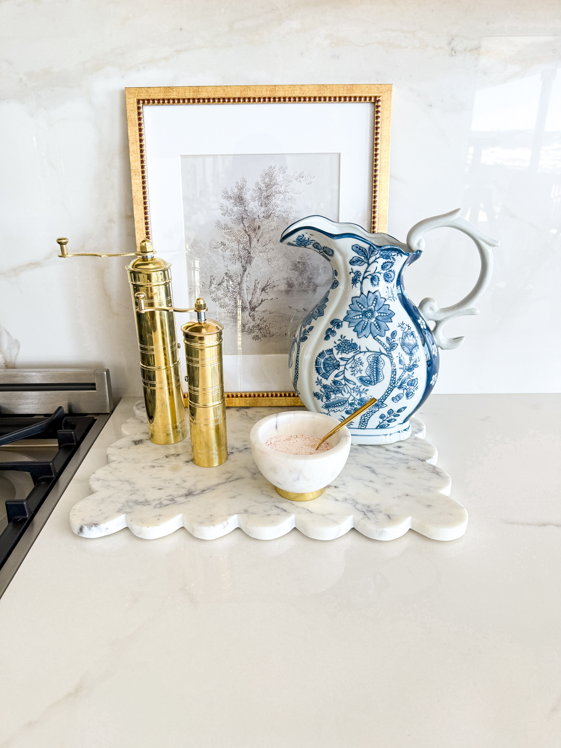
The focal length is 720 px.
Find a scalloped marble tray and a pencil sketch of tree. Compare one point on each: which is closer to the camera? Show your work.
Scalloped marble tray: pixel (256, 503), depth ≈ 71.6 cm
Pencil sketch of tree: pixel (252, 241), depth ≈ 88.3 cm
Comparison: 71.6 < 88.3
Closer to the camera: scalloped marble tray
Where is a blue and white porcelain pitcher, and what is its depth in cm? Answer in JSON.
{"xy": [375, 326], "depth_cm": 78.2}
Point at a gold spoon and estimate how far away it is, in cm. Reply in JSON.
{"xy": [346, 421], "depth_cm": 73.6}
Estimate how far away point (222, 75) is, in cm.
83.4
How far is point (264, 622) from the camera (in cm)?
59.6
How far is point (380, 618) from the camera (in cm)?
59.8
